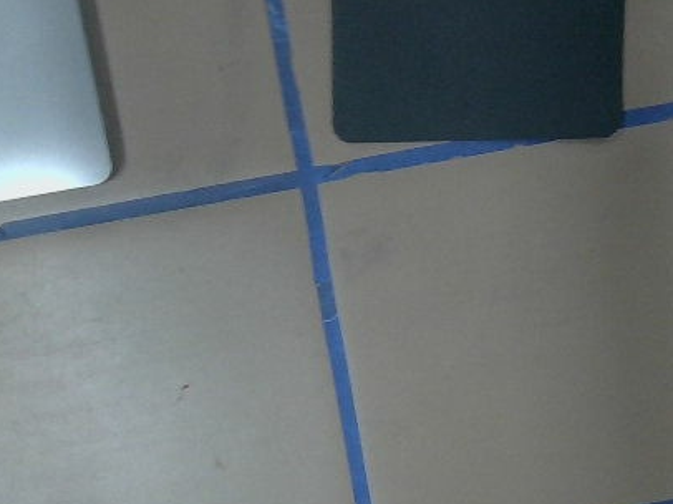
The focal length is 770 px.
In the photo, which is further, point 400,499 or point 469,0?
point 400,499

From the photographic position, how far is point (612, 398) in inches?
17.60

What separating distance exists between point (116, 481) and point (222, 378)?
0.302 feet

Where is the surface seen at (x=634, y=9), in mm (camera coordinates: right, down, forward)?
(164, -134, 424)

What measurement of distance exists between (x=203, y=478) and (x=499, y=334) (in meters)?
0.20

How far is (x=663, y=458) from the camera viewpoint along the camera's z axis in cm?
45.0

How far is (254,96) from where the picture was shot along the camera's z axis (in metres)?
0.43

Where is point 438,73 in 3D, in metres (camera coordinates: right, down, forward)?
(0.057, -0.099, 0.429)

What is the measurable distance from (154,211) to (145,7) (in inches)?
4.35

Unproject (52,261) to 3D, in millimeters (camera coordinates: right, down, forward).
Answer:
(-163, 6, 448)

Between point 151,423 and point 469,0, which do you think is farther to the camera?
point 151,423

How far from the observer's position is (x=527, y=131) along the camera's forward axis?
43.1 cm

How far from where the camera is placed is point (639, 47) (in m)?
0.43

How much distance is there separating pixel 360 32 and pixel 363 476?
25.8 cm

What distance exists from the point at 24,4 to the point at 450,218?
10.23 inches

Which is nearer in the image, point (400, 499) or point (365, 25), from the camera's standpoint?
point (365, 25)

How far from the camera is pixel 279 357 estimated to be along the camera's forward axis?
1.476 ft

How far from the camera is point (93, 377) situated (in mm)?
455

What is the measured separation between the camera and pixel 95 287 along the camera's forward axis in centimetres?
44.9

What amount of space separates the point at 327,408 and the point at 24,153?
8.83 inches

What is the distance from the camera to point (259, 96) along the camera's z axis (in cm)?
43.4
